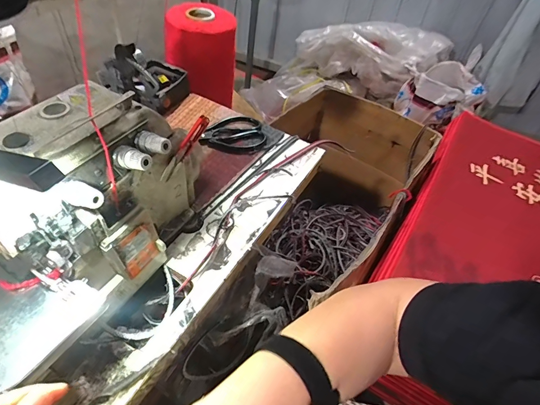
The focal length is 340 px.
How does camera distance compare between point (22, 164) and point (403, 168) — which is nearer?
point (22, 164)

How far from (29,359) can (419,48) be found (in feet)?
5.601

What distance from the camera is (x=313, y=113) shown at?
1.171 meters

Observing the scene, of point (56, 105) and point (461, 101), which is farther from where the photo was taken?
point (461, 101)

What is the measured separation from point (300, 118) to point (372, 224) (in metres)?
0.434

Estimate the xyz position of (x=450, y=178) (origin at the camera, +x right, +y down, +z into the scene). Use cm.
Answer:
(48.3, -6.4, 94.5)

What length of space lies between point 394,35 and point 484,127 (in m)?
0.700

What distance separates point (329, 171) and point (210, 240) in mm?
809

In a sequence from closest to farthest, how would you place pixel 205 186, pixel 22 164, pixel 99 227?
pixel 22 164 < pixel 99 227 < pixel 205 186

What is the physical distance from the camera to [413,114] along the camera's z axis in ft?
5.052

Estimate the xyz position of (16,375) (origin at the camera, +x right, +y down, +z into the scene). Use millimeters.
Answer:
(-226, 154, 296)

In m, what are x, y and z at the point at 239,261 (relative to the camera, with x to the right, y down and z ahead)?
(-0.047, 0.088, 0.511)

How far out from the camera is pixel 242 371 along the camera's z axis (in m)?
0.256

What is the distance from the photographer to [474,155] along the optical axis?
103.0 centimetres

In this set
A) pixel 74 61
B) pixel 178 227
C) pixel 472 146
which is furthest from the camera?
pixel 74 61

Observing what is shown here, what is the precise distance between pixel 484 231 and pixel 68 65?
63.62 inches

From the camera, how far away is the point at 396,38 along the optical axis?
1.583m

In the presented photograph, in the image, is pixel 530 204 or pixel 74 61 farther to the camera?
pixel 74 61

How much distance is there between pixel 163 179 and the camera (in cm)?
45.6

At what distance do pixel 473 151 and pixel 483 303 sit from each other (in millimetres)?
919

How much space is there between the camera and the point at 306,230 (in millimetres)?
924

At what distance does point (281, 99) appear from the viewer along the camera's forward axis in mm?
1882

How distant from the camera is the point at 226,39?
882 mm
